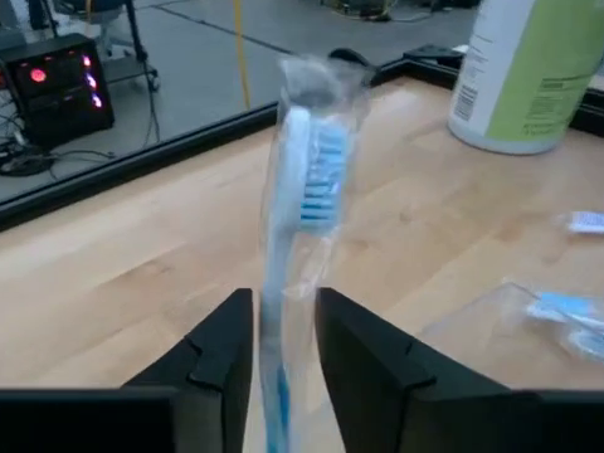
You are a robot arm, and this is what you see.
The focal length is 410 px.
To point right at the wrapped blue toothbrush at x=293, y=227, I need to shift 3 mm right and 20 mm up.
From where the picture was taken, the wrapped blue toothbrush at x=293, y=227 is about 106 mm away.
